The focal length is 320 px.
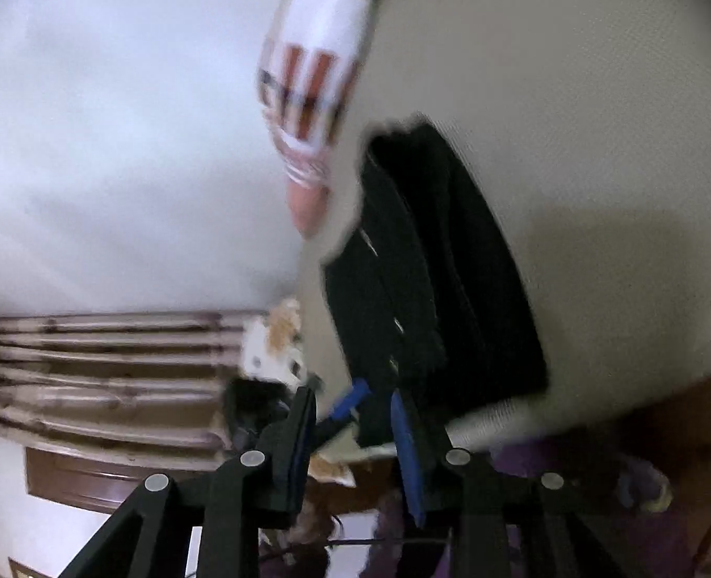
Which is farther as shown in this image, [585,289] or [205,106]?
[205,106]

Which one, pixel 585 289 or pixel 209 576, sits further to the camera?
pixel 585 289

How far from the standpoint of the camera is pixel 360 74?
1.424 feet

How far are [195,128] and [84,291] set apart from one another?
991 millimetres

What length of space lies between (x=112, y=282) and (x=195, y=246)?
0.466m

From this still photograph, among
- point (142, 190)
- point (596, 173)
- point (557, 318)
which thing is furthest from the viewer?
point (142, 190)

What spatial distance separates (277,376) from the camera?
984mm

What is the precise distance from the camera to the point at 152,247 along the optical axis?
3.183 feet

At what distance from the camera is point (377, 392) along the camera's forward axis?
0.317 metres

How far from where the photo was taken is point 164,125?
61.2 centimetres

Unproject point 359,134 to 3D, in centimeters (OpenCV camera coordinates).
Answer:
(0.8, -23.6, 45.3)

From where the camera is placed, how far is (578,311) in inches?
5.32

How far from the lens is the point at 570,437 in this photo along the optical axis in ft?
0.426

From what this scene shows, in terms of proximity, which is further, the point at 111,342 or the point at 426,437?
the point at 111,342

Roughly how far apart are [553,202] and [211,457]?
1.412 m

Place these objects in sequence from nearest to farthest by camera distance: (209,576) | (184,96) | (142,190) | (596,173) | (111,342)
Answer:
(209,576)
(596,173)
(184,96)
(142,190)
(111,342)

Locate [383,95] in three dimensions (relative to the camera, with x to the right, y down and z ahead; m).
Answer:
(0.037, -0.252, 0.365)

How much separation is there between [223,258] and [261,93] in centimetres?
66.5

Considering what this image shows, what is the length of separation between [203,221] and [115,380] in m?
0.850

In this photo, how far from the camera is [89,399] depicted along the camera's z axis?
1022mm

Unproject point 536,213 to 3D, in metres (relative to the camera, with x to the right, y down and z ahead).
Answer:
(0.104, -0.045, 0.163)

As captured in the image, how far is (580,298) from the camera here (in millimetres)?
134

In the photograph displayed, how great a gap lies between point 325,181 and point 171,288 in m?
0.952
